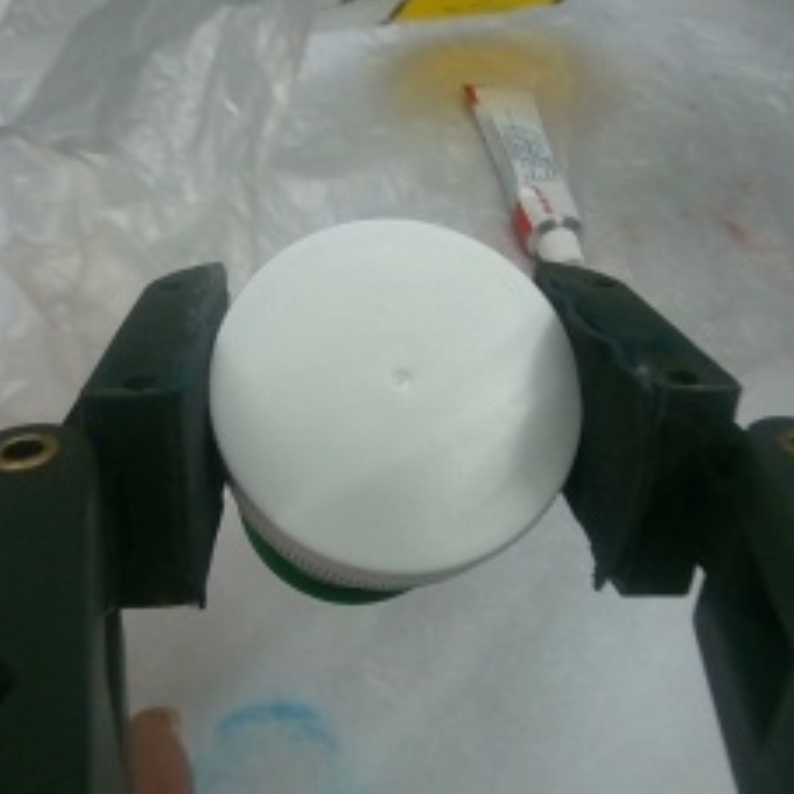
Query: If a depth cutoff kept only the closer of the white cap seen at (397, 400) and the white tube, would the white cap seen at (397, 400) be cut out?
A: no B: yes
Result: A: no
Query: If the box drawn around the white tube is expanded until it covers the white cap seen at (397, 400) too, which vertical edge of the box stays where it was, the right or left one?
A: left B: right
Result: B: right
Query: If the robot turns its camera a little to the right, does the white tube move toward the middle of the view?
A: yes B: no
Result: A: yes
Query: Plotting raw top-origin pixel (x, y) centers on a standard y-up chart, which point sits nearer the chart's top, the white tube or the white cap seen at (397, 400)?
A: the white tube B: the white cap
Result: B: the white cap
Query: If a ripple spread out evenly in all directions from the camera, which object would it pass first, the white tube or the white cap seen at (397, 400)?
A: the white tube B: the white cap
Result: B: the white cap
